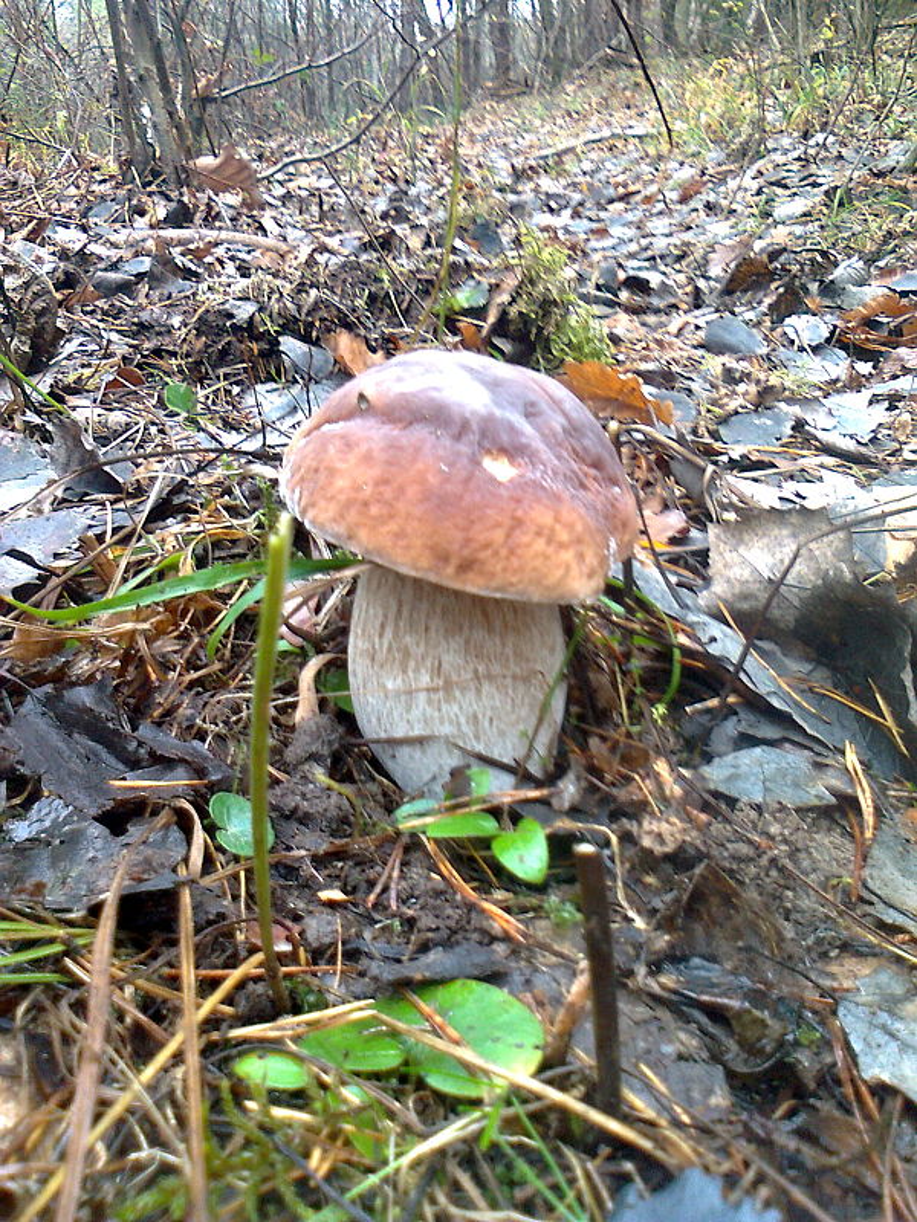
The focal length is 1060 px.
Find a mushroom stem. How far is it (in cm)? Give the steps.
Pixel: (453, 678)
Edges: (352, 623), (557, 737)
Apparent size = √((557 - 352)² + (737 - 623)²) = 235 px
True size ≈ 6.9 cm
Distance = focal length · true size / apparent size = 1060 · 6.9 / 235 = 31.1 cm
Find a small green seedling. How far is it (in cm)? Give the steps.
Pixel: (407, 1054)
Edges: (233, 1066), (538, 1027)
Apparent size = √((538 - 233)² + (1066 - 1027)²) = 307 px
True size ≈ 6.5 cm
Distance = focal length · true size / apparent size = 1060 · 6.5 / 307 = 22.4 cm
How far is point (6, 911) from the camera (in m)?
0.232
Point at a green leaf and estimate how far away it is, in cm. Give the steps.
Pixel: (477, 1030)
Edges: (376, 1008), (543, 1047)
Apparent size = √((543 - 376)² + (1047 - 1008)²) = 171 px
True size ≈ 3.7 cm
Distance = focal length · true size / apparent size = 1060 · 3.7 / 171 = 22.9 cm
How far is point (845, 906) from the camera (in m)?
0.279
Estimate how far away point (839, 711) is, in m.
0.340
